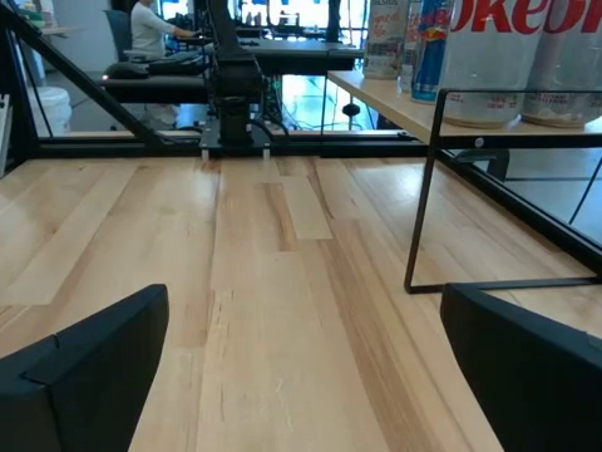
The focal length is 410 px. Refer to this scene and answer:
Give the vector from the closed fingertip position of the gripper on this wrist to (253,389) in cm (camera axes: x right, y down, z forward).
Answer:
(-3.7, 9.9, 18.1)

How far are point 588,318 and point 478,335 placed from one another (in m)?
0.376

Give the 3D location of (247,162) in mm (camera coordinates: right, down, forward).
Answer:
(-94, -111, 707)

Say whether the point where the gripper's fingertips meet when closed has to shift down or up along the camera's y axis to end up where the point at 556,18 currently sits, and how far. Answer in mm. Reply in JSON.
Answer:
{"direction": "up", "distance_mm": 182}

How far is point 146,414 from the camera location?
0.266m

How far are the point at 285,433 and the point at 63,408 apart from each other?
232mm

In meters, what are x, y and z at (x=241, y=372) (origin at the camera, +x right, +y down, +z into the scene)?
(-0.046, 0.111, 0.304)

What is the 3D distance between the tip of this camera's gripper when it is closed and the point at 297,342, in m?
0.240

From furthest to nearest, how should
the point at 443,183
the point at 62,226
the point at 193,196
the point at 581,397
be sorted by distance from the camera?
the point at 443,183
the point at 193,196
the point at 62,226
the point at 581,397

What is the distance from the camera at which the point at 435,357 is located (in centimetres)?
33.4

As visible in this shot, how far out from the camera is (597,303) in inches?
16.20

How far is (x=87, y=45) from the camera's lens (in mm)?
3424

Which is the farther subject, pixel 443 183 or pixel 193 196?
pixel 443 183

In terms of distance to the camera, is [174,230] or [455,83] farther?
[174,230]

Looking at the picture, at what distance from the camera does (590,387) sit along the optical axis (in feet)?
0.216

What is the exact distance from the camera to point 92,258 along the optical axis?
0.424m

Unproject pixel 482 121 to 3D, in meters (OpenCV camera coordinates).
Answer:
(0.146, -0.085, 0.338)

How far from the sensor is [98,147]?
695 mm

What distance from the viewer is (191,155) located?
2.376 ft

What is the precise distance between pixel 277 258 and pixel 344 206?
0.163 metres

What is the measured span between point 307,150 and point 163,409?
0.562 meters

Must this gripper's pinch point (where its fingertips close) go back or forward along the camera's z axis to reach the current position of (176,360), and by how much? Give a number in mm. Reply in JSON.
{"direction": "forward", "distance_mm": 198}

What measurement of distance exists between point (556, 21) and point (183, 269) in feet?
1.284

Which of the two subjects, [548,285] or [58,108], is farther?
[58,108]

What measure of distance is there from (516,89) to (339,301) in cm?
23.1

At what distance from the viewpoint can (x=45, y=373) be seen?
5.8 centimetres

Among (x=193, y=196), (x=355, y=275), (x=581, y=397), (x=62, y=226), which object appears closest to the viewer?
(x=581, y=397)
